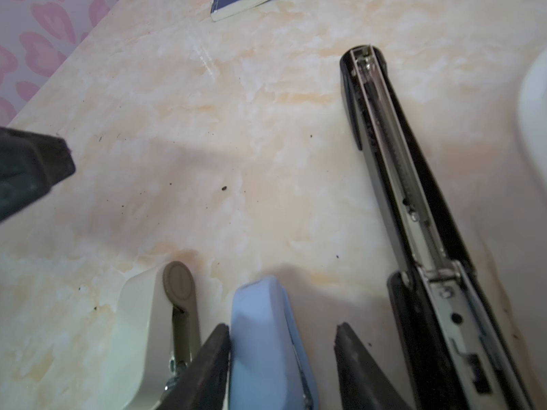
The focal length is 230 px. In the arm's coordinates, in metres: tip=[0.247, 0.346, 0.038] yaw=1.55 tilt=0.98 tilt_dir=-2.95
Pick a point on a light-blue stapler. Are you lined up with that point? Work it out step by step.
Light-blue stapler: at (264, 355)
Going straight down, the gripper lands at: (279, 336)
Error right in the picture ≈ -0.003 m
Error up in the picture ≈ -0.006 m
Picture right, in the arm's axes = (cos(yaw), sin(yaw)) = (cos(1.55), sin(1.55)) = (0.021, 1.000)
Picture up, in the arm's axes = (-sin(yaw), cos(yaw)) = (-1.000, 0.021)
Move = error right * picture right + error up * picture up = -0.003 * (0.021, 1.000) + (-0.006) * (-1.000, 0.021) = (0.006, -0.003) m
New position = tip + move = (0.247, 0.346) + (0.006, -0.003) = (0.253, 0.343) m
Length of the move = sqrt(0.006^2 + (-0.003)^2) = 0.007 m
Lined up (within 0.02 m)? 0.007 < 0.02, so yes
